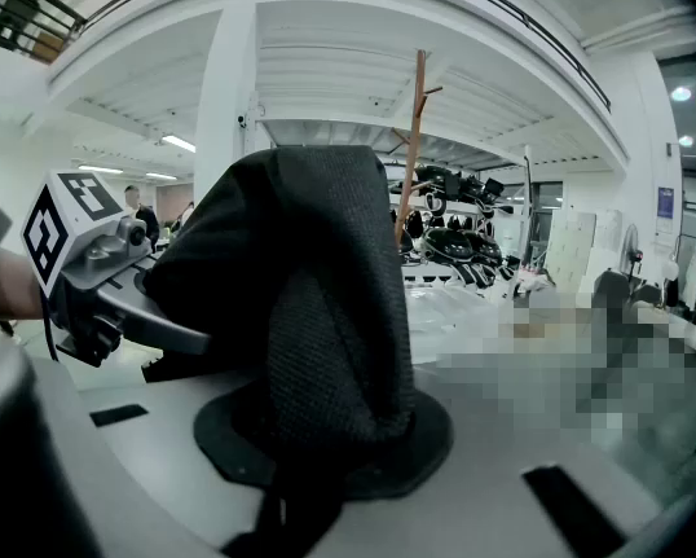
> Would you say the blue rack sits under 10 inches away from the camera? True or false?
No blue rack in this image.
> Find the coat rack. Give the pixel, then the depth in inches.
<417, 124>, 23.3 inches
